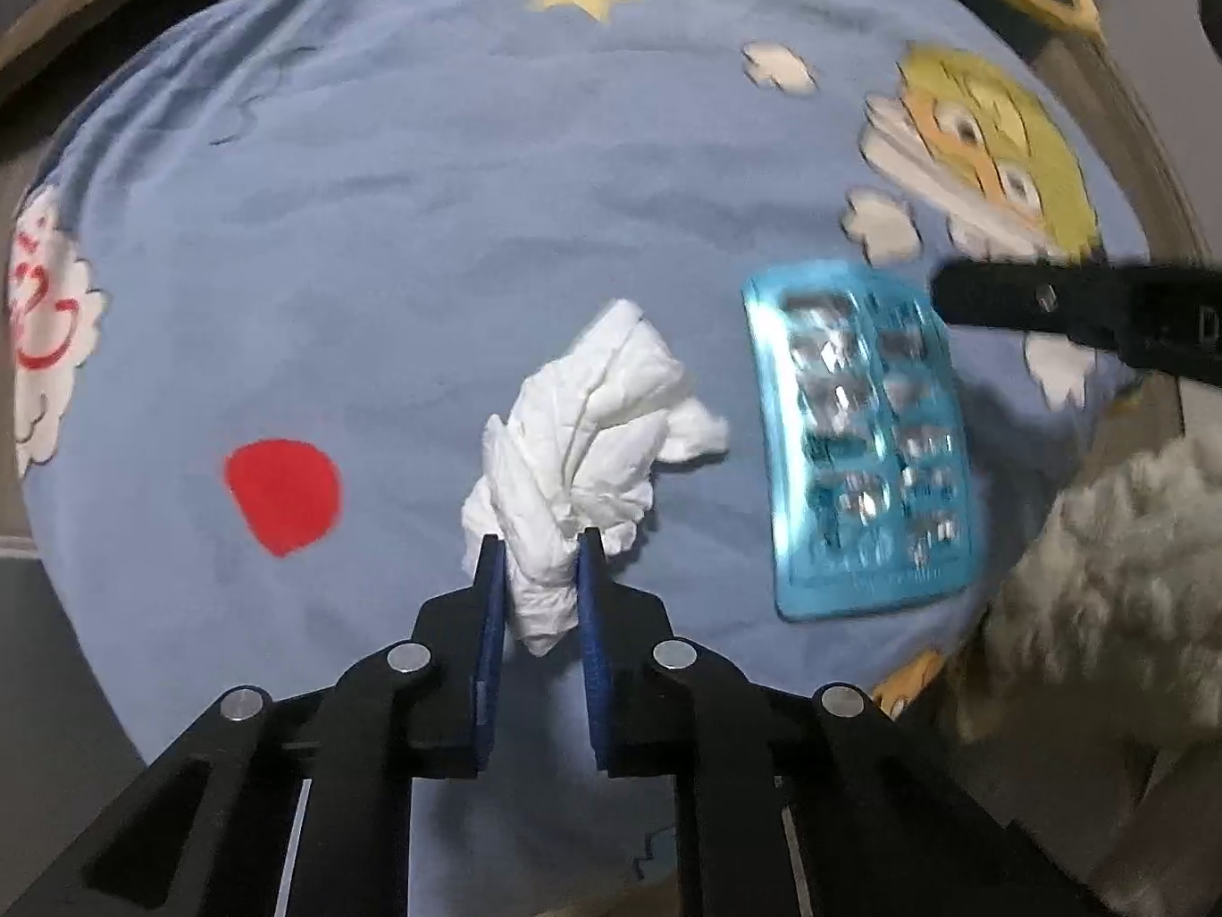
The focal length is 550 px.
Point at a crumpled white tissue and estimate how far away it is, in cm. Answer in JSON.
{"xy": [590, 434], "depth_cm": 12.9}
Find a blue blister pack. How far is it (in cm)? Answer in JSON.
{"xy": [866, 443], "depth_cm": 12.8}
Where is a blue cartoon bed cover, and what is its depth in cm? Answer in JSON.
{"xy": [402, 202], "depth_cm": 16.5}
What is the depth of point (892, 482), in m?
0.124
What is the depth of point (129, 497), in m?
0.145
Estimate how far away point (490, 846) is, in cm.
11.8
